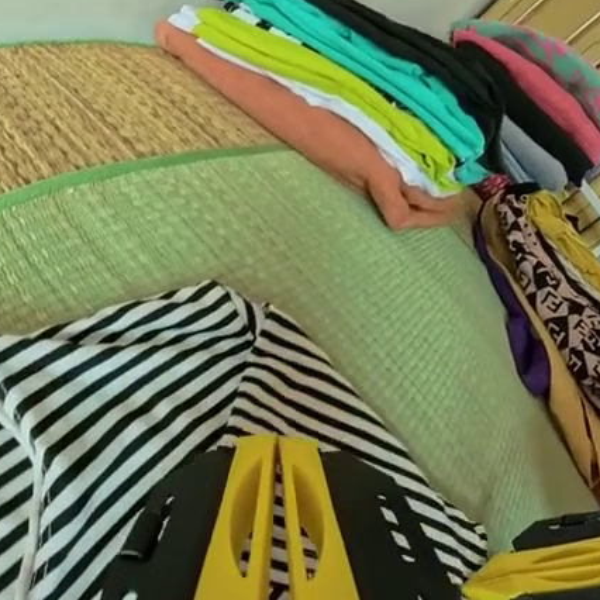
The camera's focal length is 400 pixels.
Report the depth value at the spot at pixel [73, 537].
11.9 cm.
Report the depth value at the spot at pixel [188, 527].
7.5 cm.
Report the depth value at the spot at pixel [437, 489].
25.8 cm.
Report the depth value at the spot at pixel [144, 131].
35.0 cm.
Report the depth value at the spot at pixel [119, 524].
13.2 cm.
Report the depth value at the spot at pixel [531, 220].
61.9 cm.
